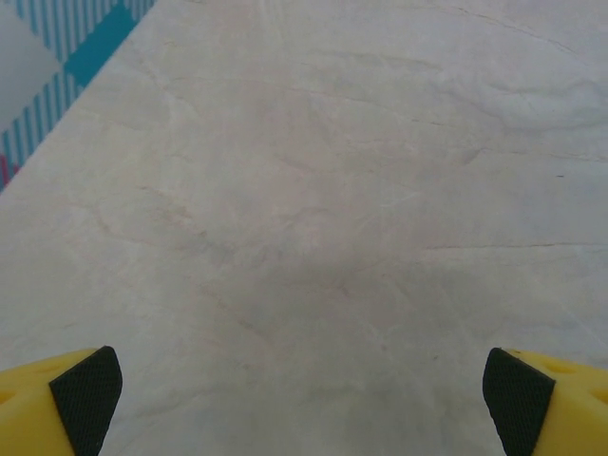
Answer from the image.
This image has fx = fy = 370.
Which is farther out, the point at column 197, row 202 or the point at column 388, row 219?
The point at column 197, row 202.

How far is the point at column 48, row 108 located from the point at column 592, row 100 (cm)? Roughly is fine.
36 centimetres.

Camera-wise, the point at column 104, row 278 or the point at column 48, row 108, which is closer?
The point at column 104, row 278.

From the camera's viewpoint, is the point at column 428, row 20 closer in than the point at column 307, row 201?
No.

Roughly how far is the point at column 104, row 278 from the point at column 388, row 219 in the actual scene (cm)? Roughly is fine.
15 centimetres.

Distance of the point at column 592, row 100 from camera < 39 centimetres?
Yes.

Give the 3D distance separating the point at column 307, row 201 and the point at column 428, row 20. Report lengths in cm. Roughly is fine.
15 centimetres.

